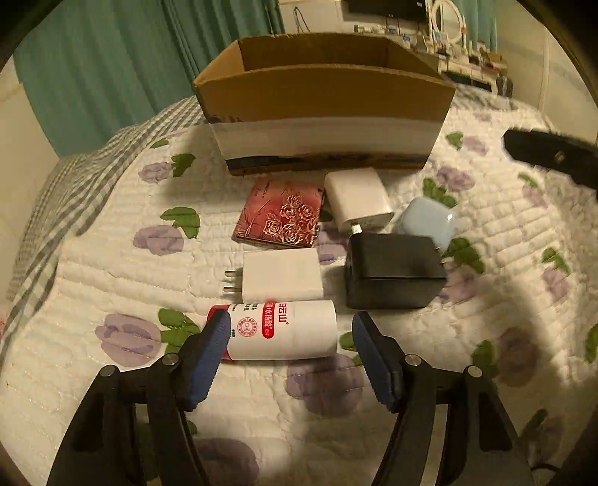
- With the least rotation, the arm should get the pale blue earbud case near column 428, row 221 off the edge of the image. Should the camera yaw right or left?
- Left.
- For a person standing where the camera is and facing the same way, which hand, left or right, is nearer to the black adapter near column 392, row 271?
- Right.
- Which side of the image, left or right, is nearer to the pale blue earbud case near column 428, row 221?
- Right.
